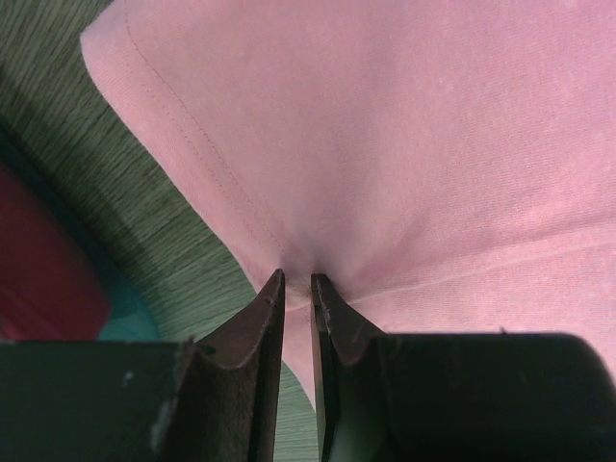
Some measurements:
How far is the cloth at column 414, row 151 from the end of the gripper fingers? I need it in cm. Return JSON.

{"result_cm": 6.5}

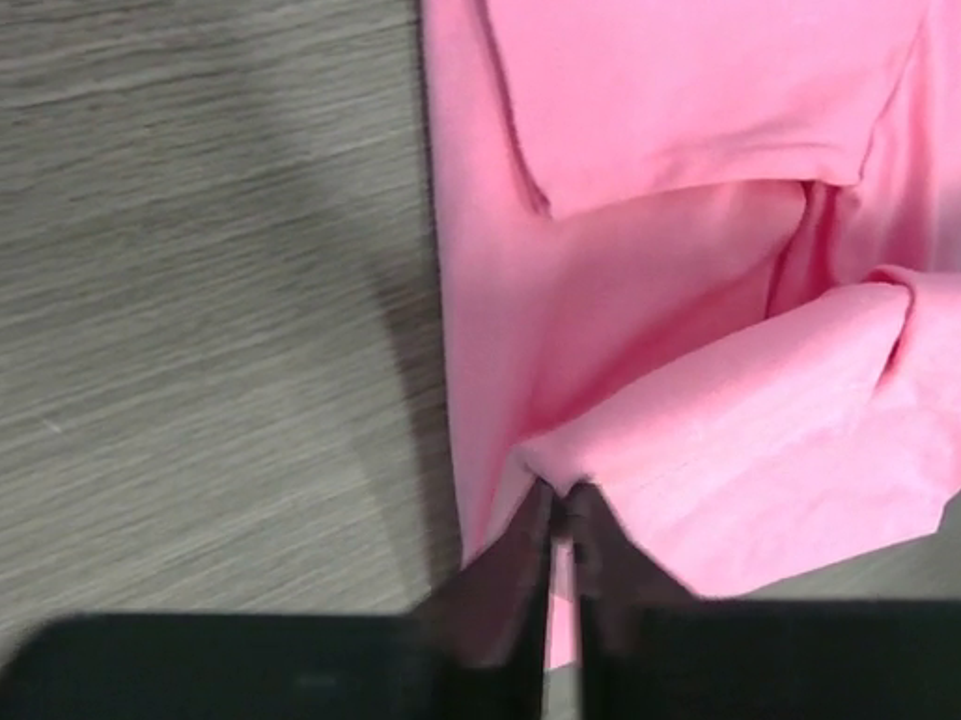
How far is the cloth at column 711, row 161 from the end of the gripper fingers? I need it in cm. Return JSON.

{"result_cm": 10.7}

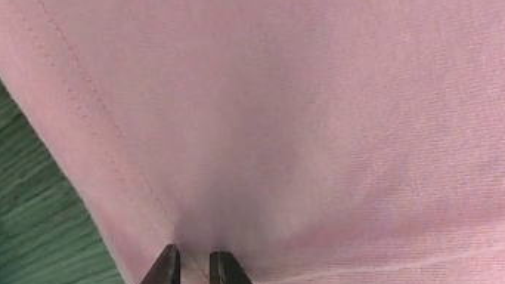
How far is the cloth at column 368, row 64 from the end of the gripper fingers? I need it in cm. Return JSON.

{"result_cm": 6.5}

